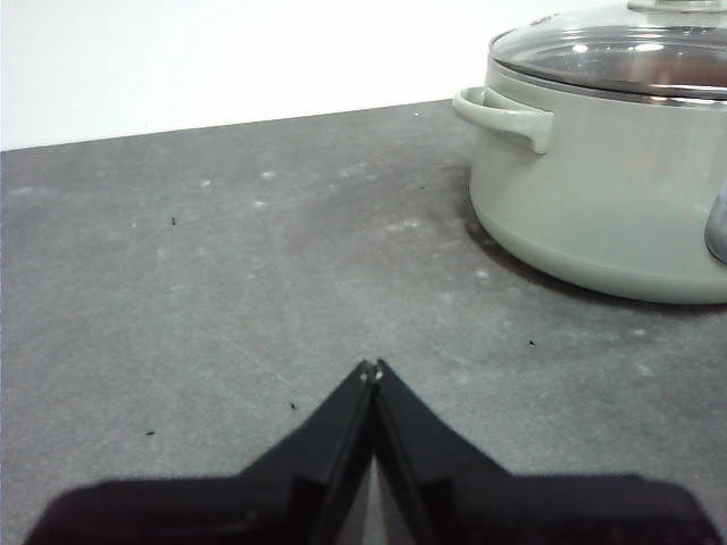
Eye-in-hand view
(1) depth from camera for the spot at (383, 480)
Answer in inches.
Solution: 4.4 in
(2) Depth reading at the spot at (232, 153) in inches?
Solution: 23.5 in
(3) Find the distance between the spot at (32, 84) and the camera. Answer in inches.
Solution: 24.1 in
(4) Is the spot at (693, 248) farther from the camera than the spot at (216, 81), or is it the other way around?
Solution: The spot at (216, 81)
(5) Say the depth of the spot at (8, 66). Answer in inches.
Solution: 23.4 in
